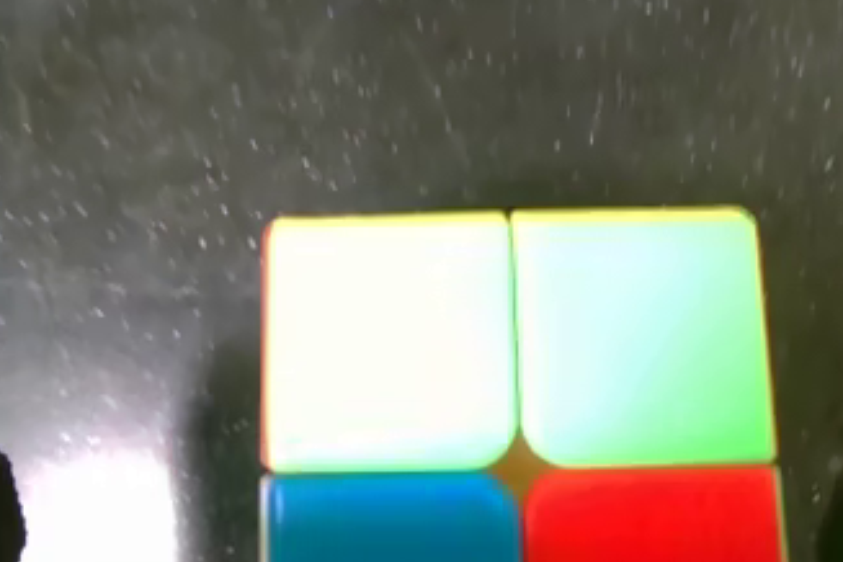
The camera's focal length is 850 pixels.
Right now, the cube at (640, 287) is 3.6 centimeters from the gripper tips.
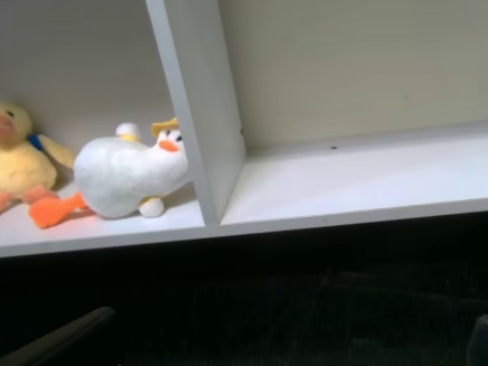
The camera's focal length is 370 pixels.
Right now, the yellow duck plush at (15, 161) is 43.3 centimeters from the gripper tips.
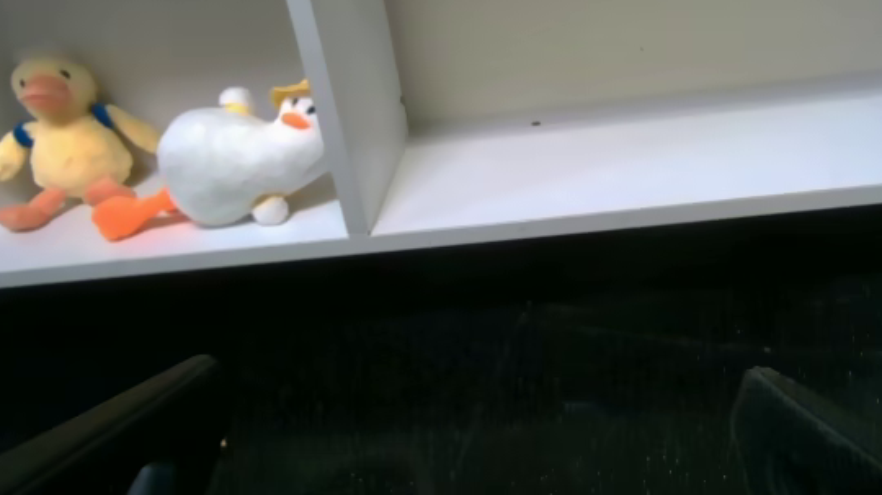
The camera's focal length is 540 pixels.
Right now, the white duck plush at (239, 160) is 27.9 centimeters from the gripper tips.
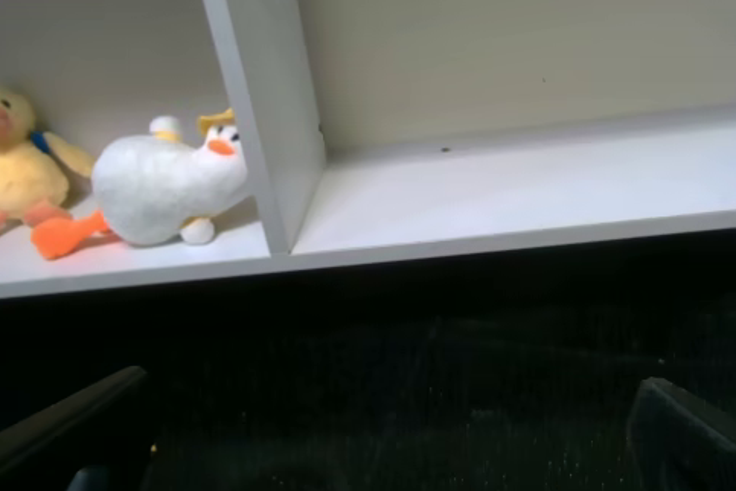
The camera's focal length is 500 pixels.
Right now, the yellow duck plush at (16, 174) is 43.0 centimeters from the gripper tips.
